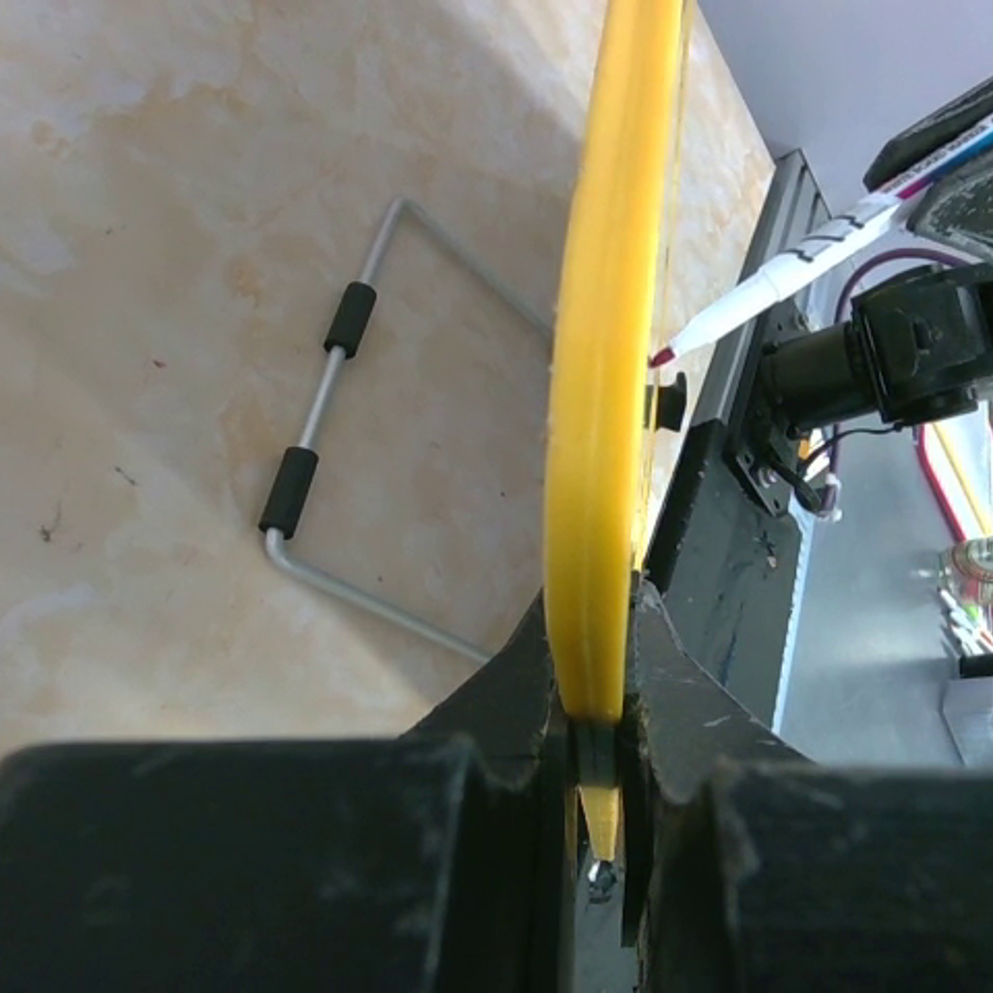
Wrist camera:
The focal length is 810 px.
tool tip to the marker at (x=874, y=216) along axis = 9cm
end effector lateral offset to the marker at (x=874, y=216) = Right 7cm
